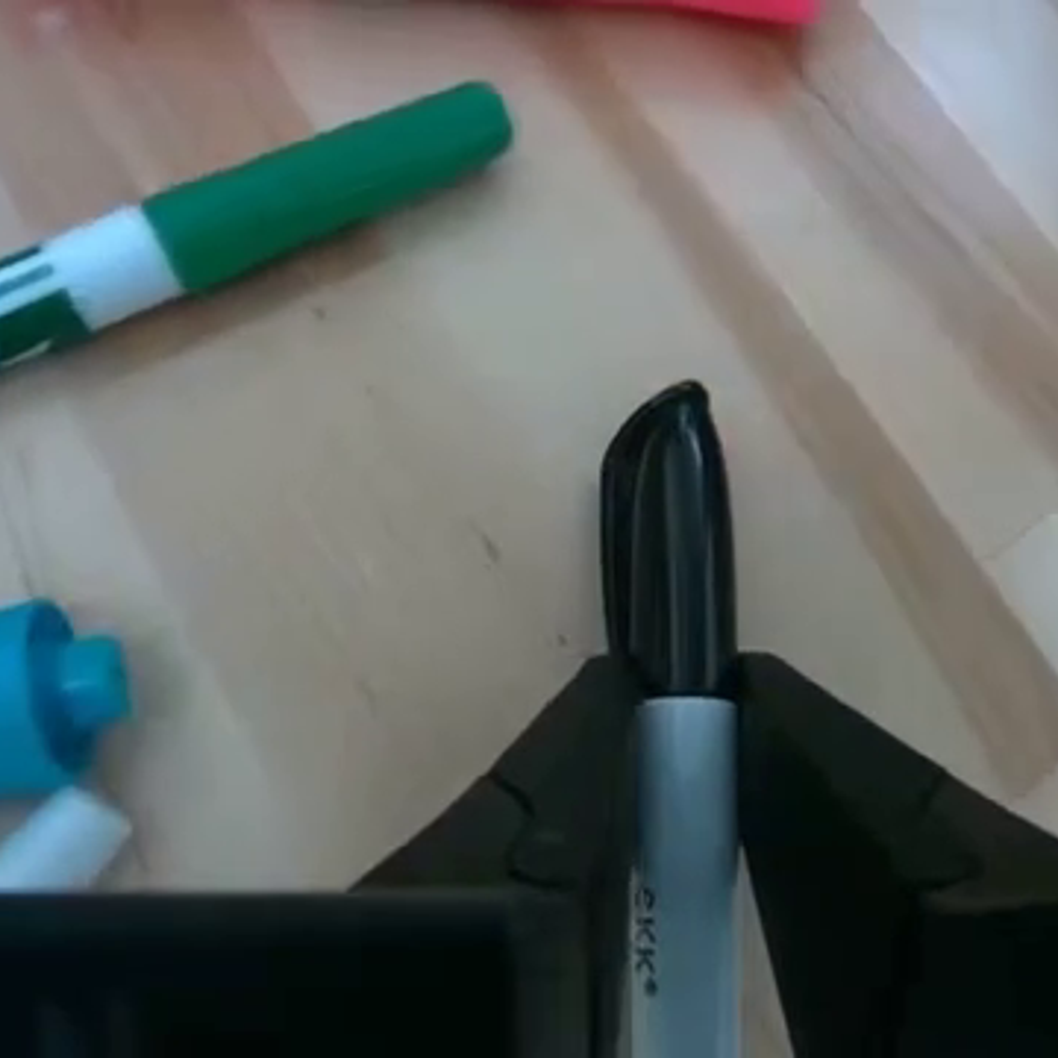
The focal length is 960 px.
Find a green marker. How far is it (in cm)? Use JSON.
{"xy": [180, 245], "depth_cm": 11.0}
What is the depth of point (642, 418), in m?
0.113
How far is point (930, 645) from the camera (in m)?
0.119
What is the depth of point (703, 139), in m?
0.138
